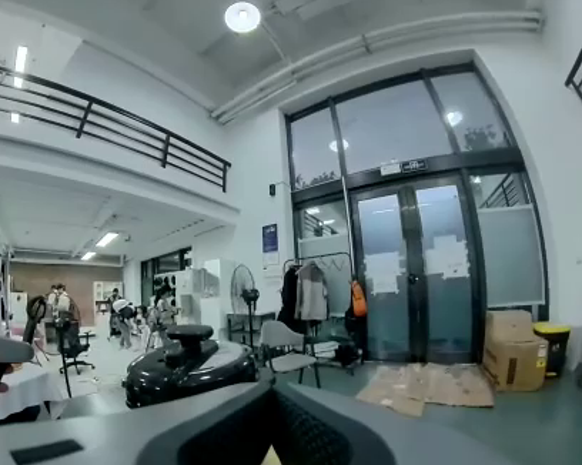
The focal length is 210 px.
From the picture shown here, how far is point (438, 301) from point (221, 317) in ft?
10.396

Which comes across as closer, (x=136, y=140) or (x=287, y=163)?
(x=136, y=140)

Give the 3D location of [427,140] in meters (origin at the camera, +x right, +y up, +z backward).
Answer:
(2.022, 1.442, -2.971)

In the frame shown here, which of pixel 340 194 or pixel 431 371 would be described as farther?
pixel 340 194

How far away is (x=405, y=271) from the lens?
273.6 cm

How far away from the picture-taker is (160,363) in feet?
0.849

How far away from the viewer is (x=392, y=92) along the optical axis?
3403 mm

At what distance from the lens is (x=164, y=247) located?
5015 millimetres

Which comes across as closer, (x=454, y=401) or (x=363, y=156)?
(x=454, y=401)

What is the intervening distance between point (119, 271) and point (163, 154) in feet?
14.202

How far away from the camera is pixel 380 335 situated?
2.690 m

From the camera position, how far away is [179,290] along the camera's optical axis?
380.3 cm

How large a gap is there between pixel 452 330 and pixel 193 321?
13.489 ft

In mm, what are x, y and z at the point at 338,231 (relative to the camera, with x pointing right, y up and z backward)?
(730, 21, -3311)

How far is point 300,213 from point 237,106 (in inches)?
103.03

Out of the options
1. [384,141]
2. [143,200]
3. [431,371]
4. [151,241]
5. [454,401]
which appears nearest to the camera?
[454,401]

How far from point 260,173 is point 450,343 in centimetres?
396.4

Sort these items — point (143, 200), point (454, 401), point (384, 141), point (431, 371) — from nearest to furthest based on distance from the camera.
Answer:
point (454, 401), point (431, 371), point (143, 200), point (384, 141)

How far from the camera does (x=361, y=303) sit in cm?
246.8

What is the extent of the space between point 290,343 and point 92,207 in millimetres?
3866

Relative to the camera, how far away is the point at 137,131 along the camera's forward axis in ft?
8.949

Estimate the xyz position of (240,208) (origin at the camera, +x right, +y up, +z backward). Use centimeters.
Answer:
(-92.9, 45.0, -397.3)

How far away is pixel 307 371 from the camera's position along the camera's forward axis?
2.332 meters
